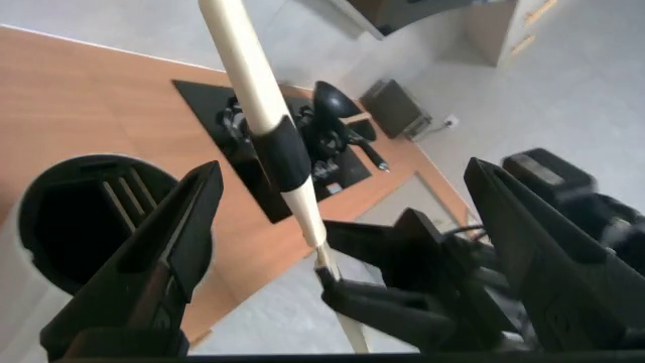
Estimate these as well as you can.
Which is nearer to the camera, would you say: pixel (188,128) or pixel (595,113)?
pixel (188,128)
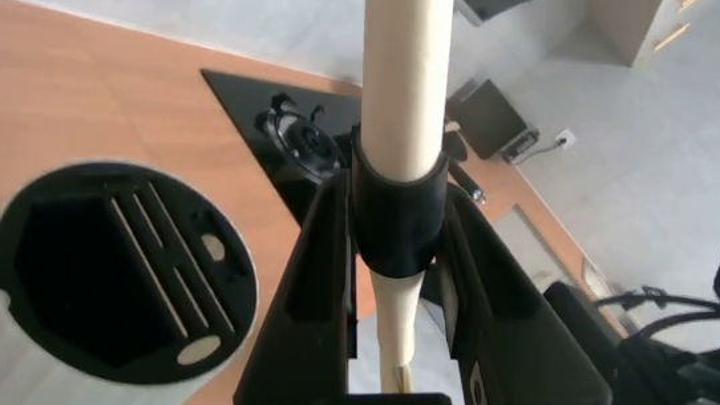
Which is nearer to the camera, would you say: pixel (229,195) or pixel (176,359)?
pixel (176,359)
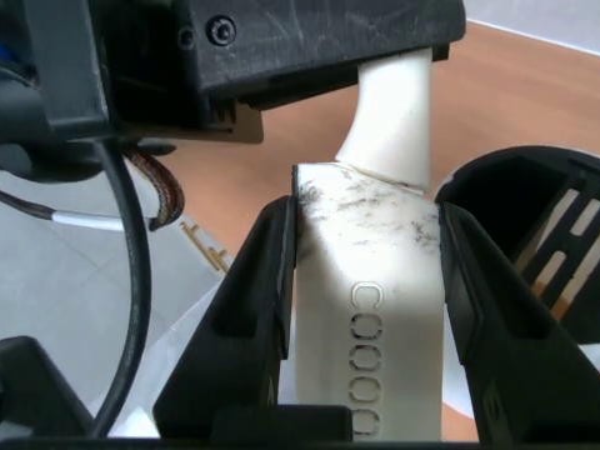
Which is nearer to the camera, would you say: pixel (370,149) or pixel (495,46)?
pixel (370,149)
